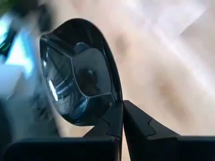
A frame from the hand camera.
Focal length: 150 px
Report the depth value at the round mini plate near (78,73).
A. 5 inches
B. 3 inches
A
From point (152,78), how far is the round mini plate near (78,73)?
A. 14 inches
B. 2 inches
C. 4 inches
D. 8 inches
C
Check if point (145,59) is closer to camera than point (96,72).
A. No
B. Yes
A
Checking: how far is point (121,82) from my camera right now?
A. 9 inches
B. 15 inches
A
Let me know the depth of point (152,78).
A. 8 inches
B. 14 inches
A
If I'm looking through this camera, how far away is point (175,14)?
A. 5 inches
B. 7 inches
B
